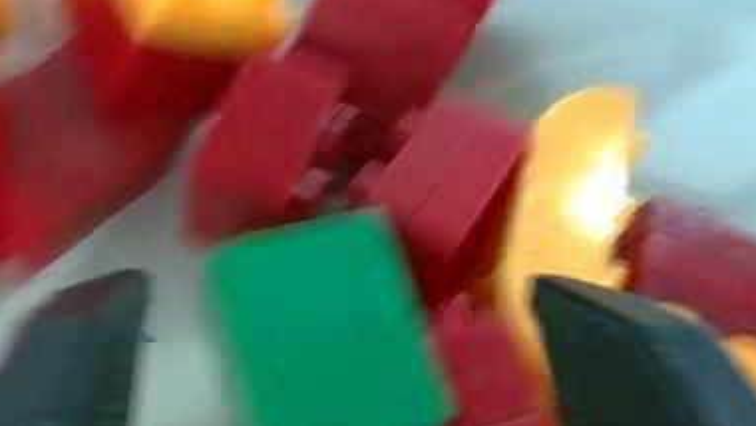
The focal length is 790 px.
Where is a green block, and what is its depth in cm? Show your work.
Pixel: (335, 371)
Edge pixels: (233, 380), (424, 325)
Apparent size = √((424 − 233)² + (380 − 325)²) = 199 px
Actual size ≈ 3.2 cm
Depth = focal length × actual size / apparent size = 790 × 3.2 / 199 = 12.7 cm
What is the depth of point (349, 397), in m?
0.121
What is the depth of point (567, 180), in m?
0.157
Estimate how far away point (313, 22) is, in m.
0.166
